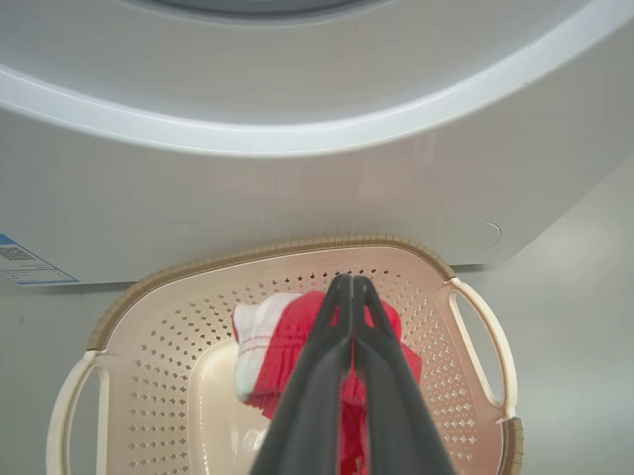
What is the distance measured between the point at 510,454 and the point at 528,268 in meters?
0.301

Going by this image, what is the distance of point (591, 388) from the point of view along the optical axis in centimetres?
32.6

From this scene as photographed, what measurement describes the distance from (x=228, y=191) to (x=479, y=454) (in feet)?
0.832

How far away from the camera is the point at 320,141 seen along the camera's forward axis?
21.5 cm

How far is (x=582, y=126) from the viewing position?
0.685 feet

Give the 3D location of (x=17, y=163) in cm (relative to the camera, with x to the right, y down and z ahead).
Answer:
(-18.3, -4.6, 21.6)

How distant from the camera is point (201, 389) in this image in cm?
32.0

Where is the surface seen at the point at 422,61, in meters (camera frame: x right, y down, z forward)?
(0.058, -0.098, 0.177)

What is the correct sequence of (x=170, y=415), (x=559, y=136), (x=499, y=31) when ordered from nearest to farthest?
(x=499, y=31)
(x=559, y=136)
(x=170, y=415)

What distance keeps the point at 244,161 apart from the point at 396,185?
0.381ft

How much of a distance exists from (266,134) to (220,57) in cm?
4.8

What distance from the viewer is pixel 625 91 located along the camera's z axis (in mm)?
182

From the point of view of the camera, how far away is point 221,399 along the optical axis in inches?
12.42

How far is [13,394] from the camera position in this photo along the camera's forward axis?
31.9cm

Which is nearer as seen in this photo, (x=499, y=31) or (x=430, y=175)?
(x=499, y=31)

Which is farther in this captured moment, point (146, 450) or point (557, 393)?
point (557, 393)

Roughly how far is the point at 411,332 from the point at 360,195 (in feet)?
0.470

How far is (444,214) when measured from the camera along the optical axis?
0.299 meters

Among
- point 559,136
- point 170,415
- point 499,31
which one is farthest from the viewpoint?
point 170,415

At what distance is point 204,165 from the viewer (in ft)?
0.745

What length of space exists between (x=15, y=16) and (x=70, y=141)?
0.064m

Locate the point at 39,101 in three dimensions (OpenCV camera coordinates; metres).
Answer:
(-0.144, -0.071, 0.183)
